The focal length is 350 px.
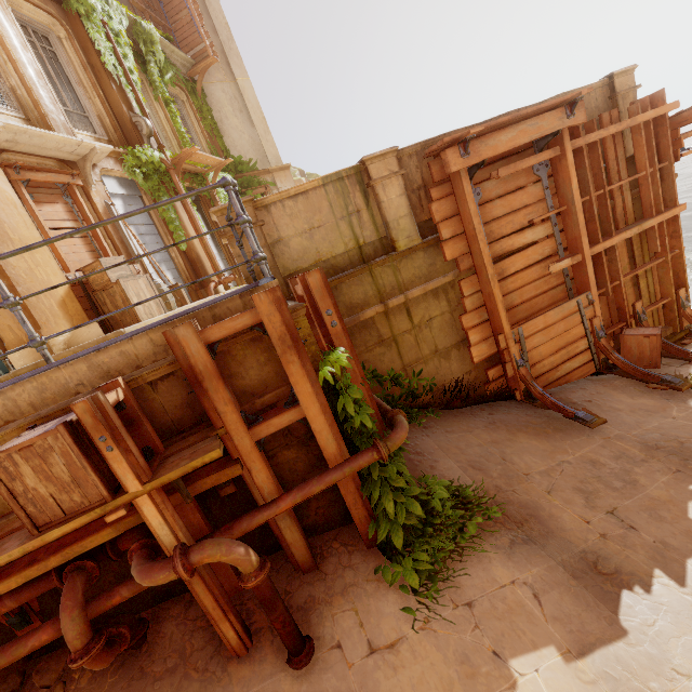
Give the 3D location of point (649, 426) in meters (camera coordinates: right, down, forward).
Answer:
(4.24, 1.13, 4.84)

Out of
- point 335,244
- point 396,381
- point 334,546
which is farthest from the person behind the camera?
point 396,381

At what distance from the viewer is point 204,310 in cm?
326

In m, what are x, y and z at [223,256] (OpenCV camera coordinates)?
(-4.74, -3.44, 13.35)

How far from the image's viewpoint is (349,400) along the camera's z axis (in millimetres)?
3357

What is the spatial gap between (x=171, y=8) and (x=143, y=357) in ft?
58.1

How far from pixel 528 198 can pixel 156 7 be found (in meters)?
16.5

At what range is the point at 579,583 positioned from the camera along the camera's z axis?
3146mm

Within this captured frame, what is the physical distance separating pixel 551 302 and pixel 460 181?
2.97 metres

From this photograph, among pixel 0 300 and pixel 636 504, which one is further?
pixel 0 300

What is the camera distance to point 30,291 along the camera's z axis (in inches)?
244

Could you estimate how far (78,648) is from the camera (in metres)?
2.58

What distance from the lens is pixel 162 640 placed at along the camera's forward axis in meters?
3.19

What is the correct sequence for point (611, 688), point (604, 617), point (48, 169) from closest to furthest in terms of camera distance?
point (611, 688), point (604, 617), point (48, 169)

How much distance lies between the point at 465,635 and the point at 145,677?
109 inches

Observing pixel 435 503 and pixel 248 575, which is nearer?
pixel 248 575

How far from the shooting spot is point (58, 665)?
3105mm

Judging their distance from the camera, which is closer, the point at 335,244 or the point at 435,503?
the point at 435,503

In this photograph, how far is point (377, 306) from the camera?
557 centimetres

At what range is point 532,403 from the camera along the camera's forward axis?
6070 mm

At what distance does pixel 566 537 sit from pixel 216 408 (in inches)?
148

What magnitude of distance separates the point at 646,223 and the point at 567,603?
696 centimetres

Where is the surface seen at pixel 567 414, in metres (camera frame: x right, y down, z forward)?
(3.47, 1.08, 5.43)
